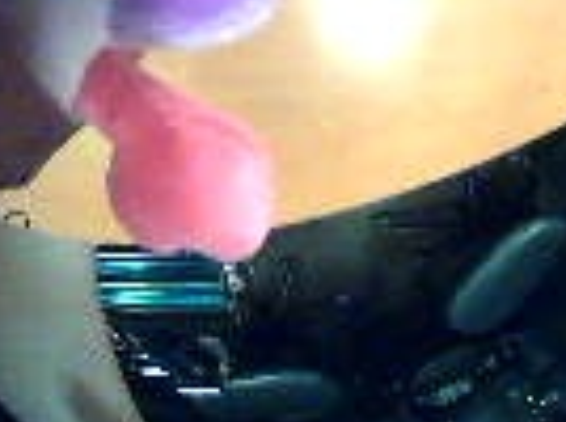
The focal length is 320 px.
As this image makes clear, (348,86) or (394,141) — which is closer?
(348,86)

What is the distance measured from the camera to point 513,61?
20.7 cm

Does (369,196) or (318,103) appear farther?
(369,196)

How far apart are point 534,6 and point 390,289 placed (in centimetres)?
175.1

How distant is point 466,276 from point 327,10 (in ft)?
3.127

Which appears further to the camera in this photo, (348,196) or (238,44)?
(348,196)

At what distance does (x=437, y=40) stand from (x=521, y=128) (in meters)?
0.153

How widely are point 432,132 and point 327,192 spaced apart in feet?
0.325

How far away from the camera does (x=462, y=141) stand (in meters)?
0.255

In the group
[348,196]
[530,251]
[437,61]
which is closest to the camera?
[437,61]

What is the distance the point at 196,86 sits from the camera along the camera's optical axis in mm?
205

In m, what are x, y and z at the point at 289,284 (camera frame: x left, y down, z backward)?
(-0.013, 0.341, -1.636)

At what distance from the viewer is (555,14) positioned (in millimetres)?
178

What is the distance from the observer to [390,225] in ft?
4.779

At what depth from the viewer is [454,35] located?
0.619 feet

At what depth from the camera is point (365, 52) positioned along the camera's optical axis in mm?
195

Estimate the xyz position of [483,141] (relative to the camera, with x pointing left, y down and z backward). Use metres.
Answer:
(-0.181, -0.050, -0.260)

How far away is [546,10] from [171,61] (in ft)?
1.030

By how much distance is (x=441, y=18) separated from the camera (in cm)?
17.9

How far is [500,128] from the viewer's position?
0.254 m

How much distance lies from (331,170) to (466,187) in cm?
136.3

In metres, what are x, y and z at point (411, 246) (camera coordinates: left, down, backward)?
(-0.587, 0.205, -1.581)

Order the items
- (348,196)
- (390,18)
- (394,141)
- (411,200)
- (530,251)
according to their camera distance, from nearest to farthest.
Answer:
(390,18), (394,141), (348,196), (530,251), (411,200)
